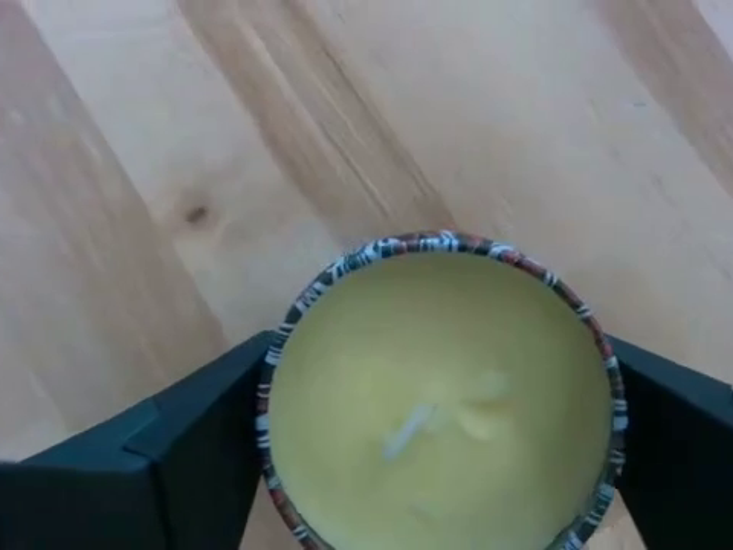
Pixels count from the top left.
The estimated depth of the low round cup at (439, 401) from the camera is 8 cm.
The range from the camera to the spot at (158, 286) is 12 cm.
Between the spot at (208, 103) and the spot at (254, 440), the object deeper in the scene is the spot at (208, 103).
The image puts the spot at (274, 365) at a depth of 8 cm.
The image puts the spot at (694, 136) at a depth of 11 cm.
